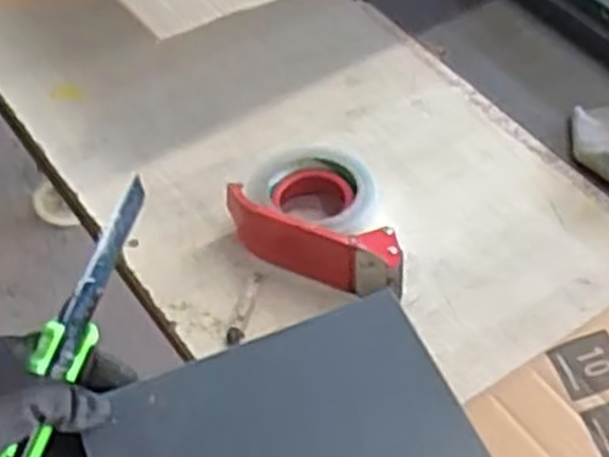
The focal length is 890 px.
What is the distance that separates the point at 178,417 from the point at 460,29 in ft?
1.864

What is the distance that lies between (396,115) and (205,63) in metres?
0.192

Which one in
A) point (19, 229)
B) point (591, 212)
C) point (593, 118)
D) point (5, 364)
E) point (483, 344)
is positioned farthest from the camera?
point (19, 229)

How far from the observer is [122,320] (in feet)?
2.924

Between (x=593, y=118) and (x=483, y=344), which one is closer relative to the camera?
(x=483, y=344)

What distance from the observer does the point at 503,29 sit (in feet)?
2.996

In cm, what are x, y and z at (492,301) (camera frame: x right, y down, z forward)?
(15.3, 6.0, 71.4)

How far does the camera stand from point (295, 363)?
0.515 meters

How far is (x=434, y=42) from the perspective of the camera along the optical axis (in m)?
0.924

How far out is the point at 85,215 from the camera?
0.840 meters

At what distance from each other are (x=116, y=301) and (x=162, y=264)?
10.9 centimetres

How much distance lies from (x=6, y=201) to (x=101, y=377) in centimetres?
128.8

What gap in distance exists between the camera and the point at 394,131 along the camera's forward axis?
85.2 centimetres

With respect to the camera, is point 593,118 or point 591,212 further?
point 593,118

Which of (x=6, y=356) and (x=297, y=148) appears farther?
(x=297, y=148)

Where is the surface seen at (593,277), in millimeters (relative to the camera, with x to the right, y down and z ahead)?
(236, 40, 706)

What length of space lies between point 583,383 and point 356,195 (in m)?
0.285

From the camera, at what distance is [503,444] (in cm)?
50.3

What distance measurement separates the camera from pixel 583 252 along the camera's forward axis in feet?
2.401

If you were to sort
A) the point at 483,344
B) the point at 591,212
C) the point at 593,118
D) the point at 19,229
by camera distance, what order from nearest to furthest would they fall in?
the point at 483,344 → the point at 591,212 → the point at 593,118 → the point at 19,229

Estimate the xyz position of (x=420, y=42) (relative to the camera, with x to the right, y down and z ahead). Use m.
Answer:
(0.120, -0.192, 0.916)

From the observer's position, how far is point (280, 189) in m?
0.778

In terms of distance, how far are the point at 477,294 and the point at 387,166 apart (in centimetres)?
16.4
